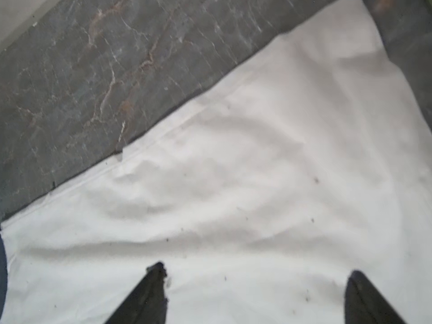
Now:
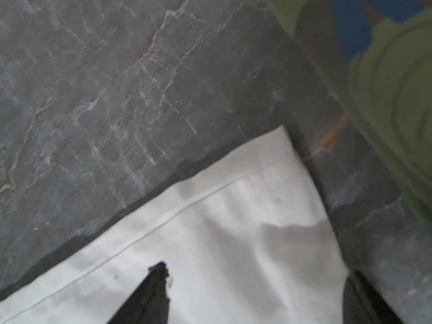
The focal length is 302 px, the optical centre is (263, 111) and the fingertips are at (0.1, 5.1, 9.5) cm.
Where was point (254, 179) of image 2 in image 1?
[335, 25]
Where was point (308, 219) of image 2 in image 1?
[370, 48]
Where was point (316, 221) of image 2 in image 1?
[376, 49]
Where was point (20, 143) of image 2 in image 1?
[160, 30]
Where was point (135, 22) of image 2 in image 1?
out of view
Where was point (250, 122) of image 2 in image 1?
out of view
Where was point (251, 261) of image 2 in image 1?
[330, 78]
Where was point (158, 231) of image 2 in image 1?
[262, 71]
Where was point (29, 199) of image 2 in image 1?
[163, 69]
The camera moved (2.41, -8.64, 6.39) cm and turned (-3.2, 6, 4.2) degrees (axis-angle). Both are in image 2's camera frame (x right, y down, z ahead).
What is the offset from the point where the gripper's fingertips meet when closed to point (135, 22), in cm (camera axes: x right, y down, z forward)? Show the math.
Same point in image 1: out of view, so can't triangulate
Depth by eye ≈ 14.4 cm
Right of the camera ≈ -6.1 cm
Down from the camera ≈ -4.0 cm
From the fingertips = (right, down, depth) - fingertips = (-6.1, -4.0, 14.4) - (0.1, 5.1, 9.5) = (-6.2, -9.1, 4.9) cm
Between the fingers? no
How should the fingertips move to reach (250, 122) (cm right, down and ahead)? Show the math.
Same point in image 1: out of view, so can't triangulate
Depth by eye ≈ 12.6 cm
Right of the camera = (x - centre x) * depth / focal length = (250 - 263) * 12.6 / 302 = -0.5 cm
Down from the camera = (y - centre y) * depth / focal length = (122 - 111) * 12.6 / 302 = 0.5 cm
From the fingertips = (right, down, depth) - fingertips = (-0.5, 0.5, 12.6) - (0.1, 5.1, 9.5) = (-0.6, -4.6, 3.1) cm
Between the fingers? no
